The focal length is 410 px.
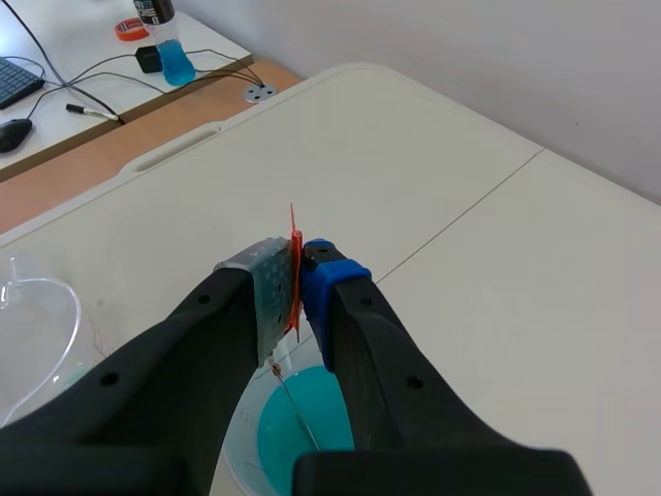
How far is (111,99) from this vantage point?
878 mm

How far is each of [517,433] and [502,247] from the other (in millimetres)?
144

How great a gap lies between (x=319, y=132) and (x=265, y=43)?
633 millimetres

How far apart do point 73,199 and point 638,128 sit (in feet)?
1.993

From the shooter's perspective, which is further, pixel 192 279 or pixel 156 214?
pixel 156 214

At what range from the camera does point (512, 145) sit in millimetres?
405

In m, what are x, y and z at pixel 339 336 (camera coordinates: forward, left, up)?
(0.097, -0.001, -0.022)

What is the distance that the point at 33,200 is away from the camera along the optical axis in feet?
2.341

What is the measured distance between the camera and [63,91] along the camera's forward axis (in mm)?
908

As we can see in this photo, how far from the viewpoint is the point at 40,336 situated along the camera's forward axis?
268mm

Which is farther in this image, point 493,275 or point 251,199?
point 251,199

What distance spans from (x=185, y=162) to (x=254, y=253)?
1.131ft

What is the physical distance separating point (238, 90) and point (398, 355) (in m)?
0.921

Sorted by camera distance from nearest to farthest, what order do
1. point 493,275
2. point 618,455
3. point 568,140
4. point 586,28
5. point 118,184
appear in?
point 618,455 → point 493,275 → point 118,184 → point 586,28 → point 568,140

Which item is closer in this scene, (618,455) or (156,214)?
(618,455)

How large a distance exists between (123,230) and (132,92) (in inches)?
26.22

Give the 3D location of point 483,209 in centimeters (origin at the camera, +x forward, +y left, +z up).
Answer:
(35.7, -13.0, 3.2)

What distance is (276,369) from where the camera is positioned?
274 mm

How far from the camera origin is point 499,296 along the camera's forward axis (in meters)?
0.305

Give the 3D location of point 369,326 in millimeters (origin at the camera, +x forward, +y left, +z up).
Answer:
(80, -6, -16)

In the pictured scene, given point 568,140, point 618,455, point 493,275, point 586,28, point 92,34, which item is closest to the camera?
point 618,455

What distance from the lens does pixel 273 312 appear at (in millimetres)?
116

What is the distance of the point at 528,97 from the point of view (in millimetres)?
531
